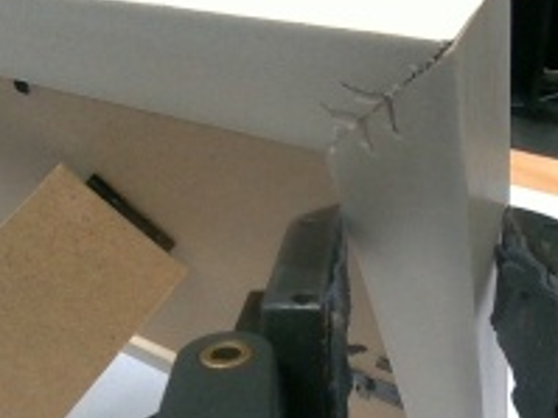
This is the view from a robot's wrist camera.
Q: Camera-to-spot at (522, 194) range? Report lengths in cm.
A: 37.8 centimeters.
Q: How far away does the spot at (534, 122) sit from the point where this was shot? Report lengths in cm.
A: 182.0 centimeters.
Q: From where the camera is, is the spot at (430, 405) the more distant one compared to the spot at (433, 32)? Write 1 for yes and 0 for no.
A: 1
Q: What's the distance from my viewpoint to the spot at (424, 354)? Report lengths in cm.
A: 12.6 centimeters.
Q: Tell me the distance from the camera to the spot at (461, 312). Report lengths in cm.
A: 10.0 centimeters.
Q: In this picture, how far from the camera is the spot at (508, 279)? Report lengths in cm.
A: 9.0 centimeters.
